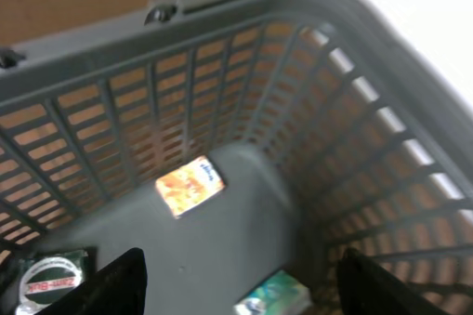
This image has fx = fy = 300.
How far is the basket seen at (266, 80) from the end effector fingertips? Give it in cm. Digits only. 26.7
